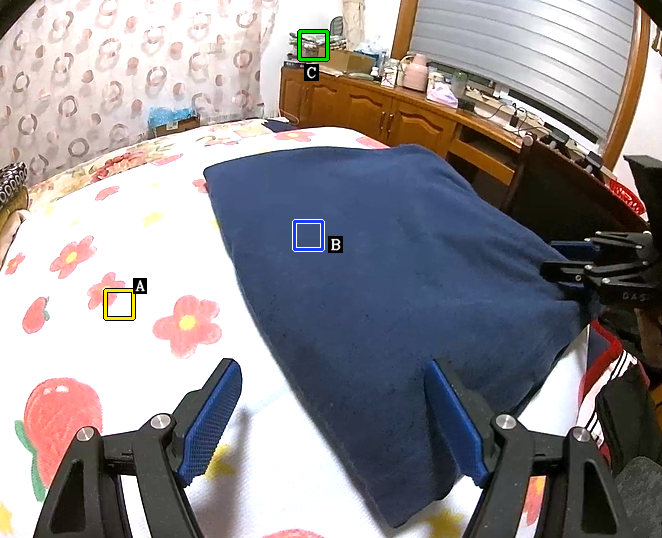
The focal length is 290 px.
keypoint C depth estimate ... 1.48 m.
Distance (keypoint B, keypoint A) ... 0.14 m.
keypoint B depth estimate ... 0.20 m.
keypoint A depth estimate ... 0.16 m.
